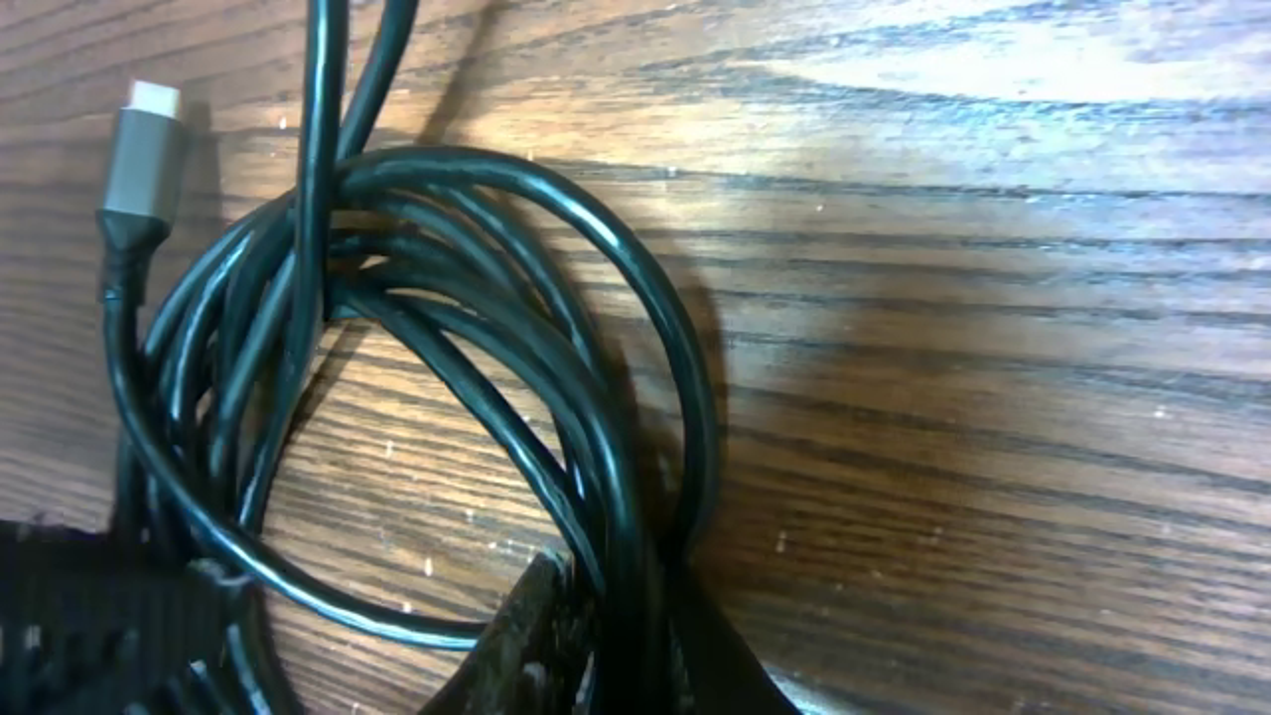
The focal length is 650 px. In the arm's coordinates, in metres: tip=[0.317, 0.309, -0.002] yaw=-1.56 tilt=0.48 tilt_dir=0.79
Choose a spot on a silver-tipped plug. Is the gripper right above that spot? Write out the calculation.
Silver-tipped plug: at (145, 147)
Spot straight below the gripper: (628, 591)
Offset right in the picture ~ -0.098 m
Offset up in the picture ~ 0.071 m
Picture right, in the arm's axes = (cos(yaw), sin(yaw)) = (cos(-1.56), sin(-1.56)) = (0.011, -1.000)
Picture up, in the arm's axes = (-sin(yaw), cos(yaw)) = (1.000, 0.011)
Move = offset right * picture right + offset up * picture up = -0.098 * (0.011, -1.000) + 0.071 * (1.000, 0.011) = (0.070, 0.099) m
New position = tip + move = (0.317, 0.309) + (0.070, 0.099) = (0.387, 0.408) m
Distance to move = sqrt(0.070**2 + 0.099**2) = 0.121 m
Lined up (within 0.02 m)? 0.121 >= 0.02, so no
